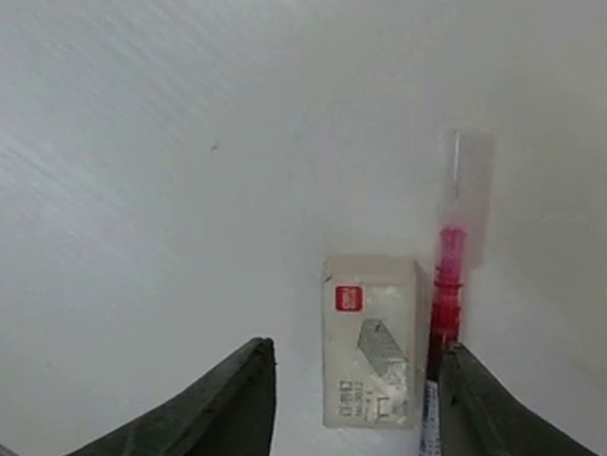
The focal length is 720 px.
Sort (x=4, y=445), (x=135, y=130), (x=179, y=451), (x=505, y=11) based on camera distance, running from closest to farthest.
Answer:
(x=179, y=451)
(x=505, y=11)
(x=135, y=130)
(x=4, y=445)

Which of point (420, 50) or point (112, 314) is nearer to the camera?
point (420, 50)

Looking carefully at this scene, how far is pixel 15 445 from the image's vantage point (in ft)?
0.871

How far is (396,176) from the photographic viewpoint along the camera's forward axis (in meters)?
0.225

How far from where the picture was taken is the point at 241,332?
0.244 m

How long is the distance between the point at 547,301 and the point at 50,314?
0.549 feet

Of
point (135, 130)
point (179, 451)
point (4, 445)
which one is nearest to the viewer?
point (179, 451)

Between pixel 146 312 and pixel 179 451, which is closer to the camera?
pixel 179 451

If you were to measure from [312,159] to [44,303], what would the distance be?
104mm

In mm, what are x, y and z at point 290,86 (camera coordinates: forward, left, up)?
(222, 3, 43)

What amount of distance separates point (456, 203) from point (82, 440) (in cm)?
15.7

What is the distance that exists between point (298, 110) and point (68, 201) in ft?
0.263

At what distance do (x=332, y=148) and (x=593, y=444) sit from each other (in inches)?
5.45

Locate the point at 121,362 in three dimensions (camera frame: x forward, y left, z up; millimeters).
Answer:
(252, 62, -46)

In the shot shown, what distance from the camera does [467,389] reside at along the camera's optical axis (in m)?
0.110

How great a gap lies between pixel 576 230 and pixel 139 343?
0.151 meters

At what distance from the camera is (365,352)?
0.741ft

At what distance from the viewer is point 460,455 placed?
0.101 meters

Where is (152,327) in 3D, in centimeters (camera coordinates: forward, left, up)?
(24.7, 5.1, -3.4)

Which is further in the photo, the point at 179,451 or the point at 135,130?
the point at 135,130

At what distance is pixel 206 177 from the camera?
23.2 cm

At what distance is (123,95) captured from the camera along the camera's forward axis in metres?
0.229

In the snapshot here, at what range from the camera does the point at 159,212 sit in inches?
9.33
